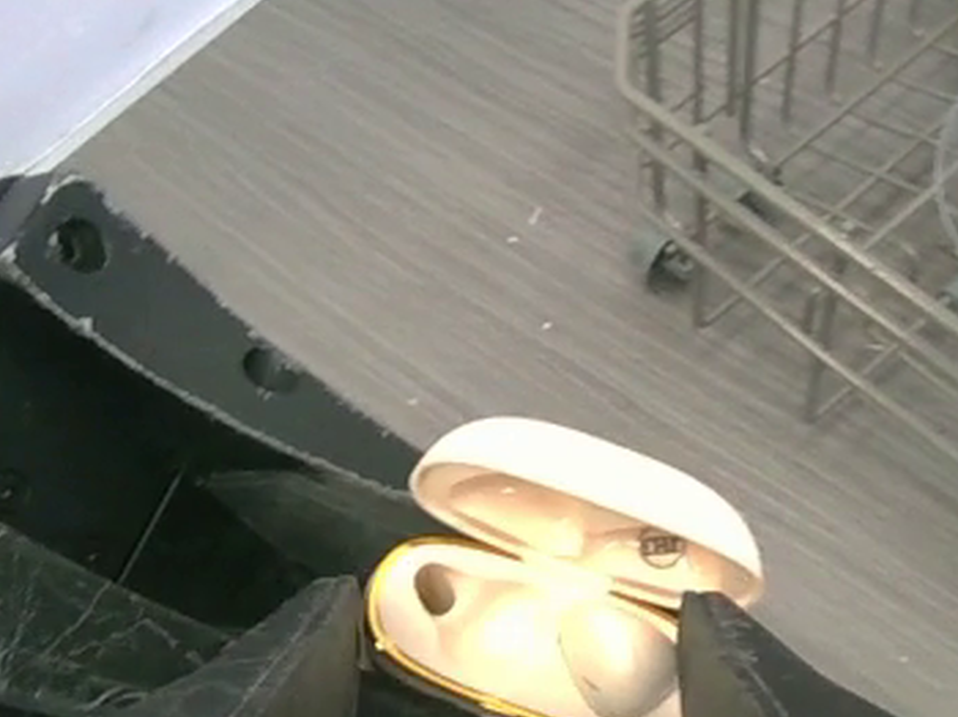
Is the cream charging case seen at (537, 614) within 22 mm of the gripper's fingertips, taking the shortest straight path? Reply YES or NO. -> YES
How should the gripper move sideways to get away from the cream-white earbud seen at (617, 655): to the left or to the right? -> Left
